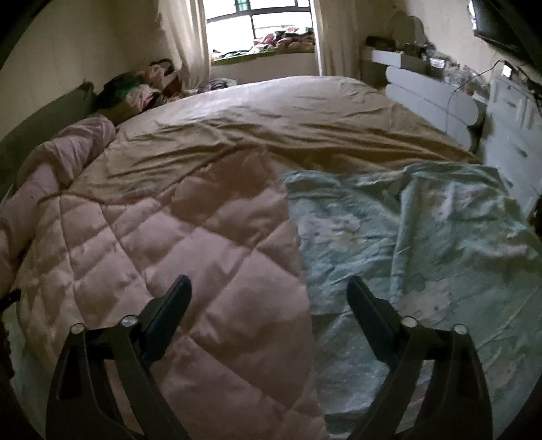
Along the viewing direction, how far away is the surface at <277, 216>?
roughly 28.8 centimetres
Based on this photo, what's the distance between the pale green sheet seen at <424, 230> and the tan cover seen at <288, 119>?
roughly 45.8 centimetres
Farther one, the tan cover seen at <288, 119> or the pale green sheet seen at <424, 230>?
the tan cover
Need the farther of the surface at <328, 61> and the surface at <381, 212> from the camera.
the surface at <328, 61>
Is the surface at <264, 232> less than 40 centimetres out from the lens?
yes
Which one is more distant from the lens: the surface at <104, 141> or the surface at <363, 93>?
the surface at <104, 141>
